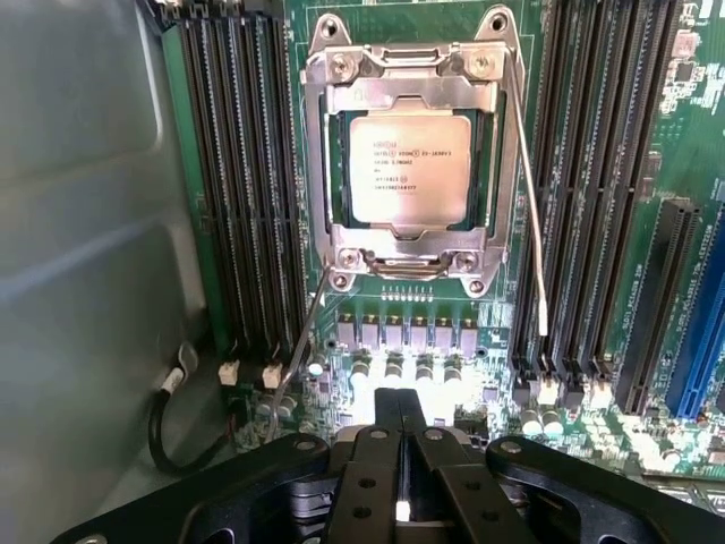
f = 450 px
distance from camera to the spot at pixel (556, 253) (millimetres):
169
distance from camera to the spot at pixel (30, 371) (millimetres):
118
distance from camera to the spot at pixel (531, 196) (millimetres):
159
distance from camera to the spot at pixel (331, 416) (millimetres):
221
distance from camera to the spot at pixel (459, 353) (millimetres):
194
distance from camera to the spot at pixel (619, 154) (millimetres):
153
